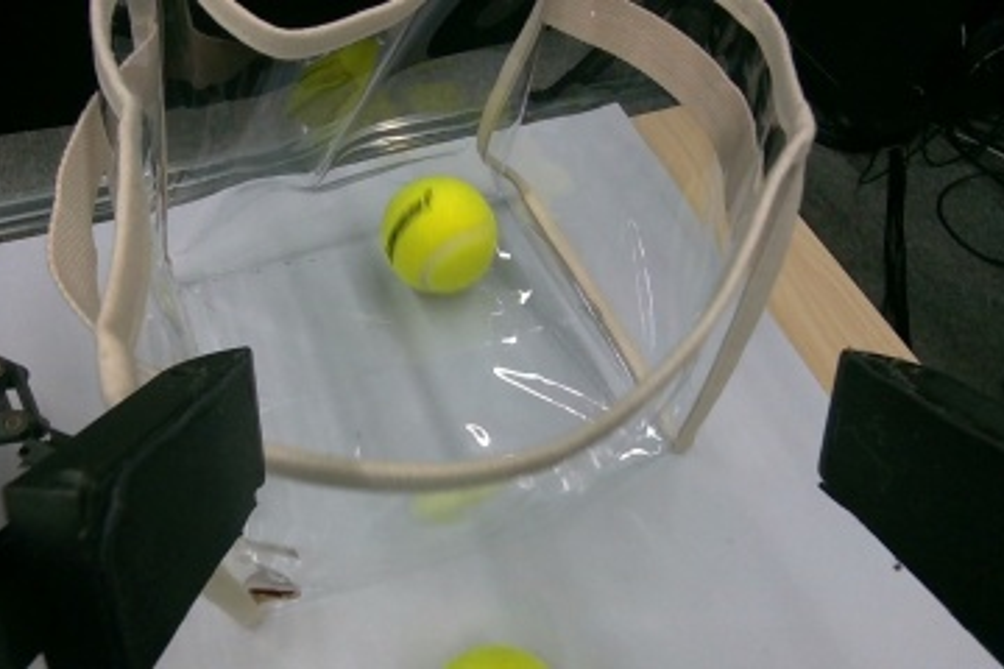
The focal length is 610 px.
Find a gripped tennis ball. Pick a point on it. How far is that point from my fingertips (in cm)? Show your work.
Where the fingertips would meet: at (537, 380), depth ≈ 11.2 cm
Gripped tennis ball: at (439, 229), depth ≈ 34.1 cm
Ahead = object depth − fingertip depth = 34.1 − 11.2 = 22.9 cm
Right of the fingertips ≈ -3.7 cm
Down from the fingertips ≈ -6.8 cm
Distance = √(ahead² + right² + down²) = √(22.9² + (-3.7)² + (-6.8)²) = 24.2 cm
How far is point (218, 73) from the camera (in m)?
0.255
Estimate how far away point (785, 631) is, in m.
0.302
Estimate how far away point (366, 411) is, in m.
0.341
